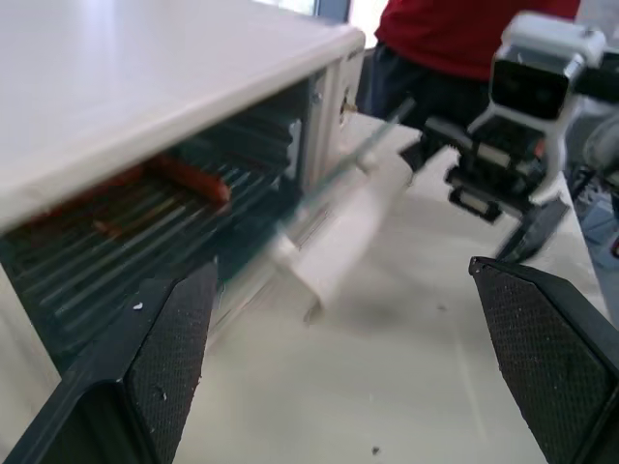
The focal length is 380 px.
What's the distance from my viewpoint to the ridged silver sausage tray @ column 146, row 233 in m? Just the number. -> 0.275
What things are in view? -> Toaster oven, rack, reddish-orange items, gripper fingers, robot arm, person, table
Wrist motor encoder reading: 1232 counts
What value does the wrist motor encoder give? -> The wrist motor encoder reads 1232 counts.
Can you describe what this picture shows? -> A robot gripper is near a white toaster oven with its door open and reddish-orange items on the rack inside, with another robot arm and a person in the background.
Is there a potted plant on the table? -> No, no potted plant can be seen on the table.
is the spot at column 562, row 217 further away than 0.53 metres from cam
Reply YES or NO. -> NO
How far does the camera sit from the spot at column 114, row 262 in m? Just the number. -> 0.252
